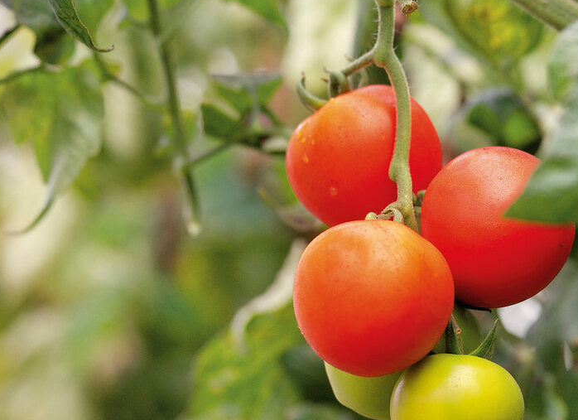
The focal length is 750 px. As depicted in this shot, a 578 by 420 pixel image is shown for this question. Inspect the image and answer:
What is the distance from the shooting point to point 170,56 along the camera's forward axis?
1.40 feet

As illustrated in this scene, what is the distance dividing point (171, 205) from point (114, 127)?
21 centimetres

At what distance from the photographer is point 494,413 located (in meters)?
0.24

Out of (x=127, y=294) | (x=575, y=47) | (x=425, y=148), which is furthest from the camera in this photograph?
(x=127, y=294)

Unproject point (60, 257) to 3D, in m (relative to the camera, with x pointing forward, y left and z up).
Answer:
(1.06, 0.33, -0.07)

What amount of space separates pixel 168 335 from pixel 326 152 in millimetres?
855

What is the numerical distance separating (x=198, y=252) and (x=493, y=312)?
71cm

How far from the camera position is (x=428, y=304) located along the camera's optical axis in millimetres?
236

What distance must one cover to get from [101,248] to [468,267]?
915mm

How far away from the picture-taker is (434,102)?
60 cm

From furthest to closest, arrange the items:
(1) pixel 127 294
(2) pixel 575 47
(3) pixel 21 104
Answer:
1. (1) pixel 127 294
2. (3) pixel 21 104
3. (2) pixel 575 47

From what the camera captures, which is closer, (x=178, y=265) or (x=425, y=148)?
(x=425, y=148)

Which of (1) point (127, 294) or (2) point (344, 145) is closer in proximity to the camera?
(2) point (344, 145)

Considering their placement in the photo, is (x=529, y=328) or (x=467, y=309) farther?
(x=529, y=328)

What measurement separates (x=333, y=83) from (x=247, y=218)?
0.66m

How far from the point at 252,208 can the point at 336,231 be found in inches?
29.4

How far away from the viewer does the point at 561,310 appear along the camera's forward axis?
16.9 inches

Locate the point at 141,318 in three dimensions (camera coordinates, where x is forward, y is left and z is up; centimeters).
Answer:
(104, 21, -15)

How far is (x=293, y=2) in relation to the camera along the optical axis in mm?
733

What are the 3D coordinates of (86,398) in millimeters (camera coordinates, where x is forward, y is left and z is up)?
(985, 272, -254)

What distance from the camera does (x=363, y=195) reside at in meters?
0.28

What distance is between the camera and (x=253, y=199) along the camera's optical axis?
1013 mm

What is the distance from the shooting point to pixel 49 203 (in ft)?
1.14
